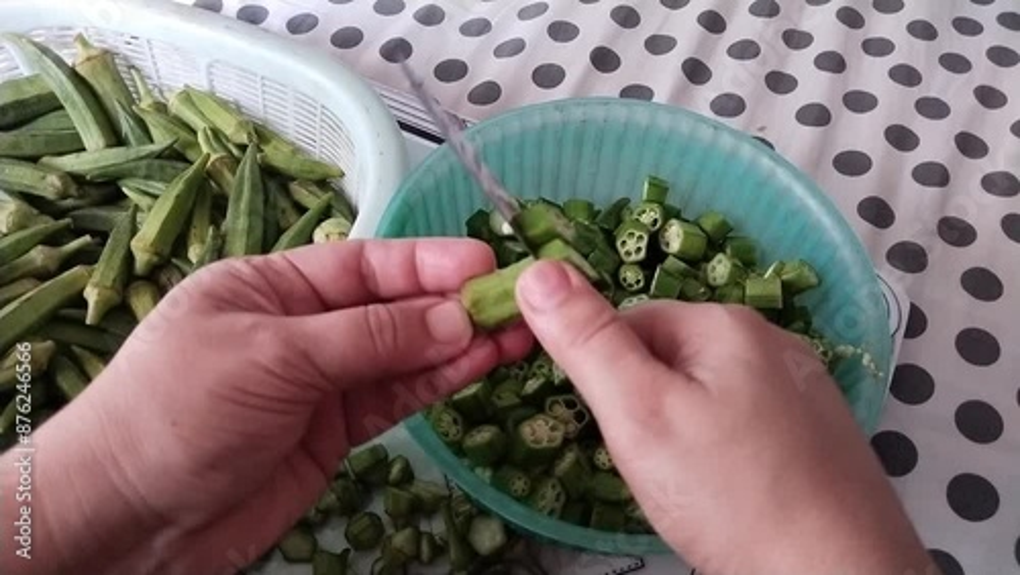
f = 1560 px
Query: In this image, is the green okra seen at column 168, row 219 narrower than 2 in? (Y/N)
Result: Y
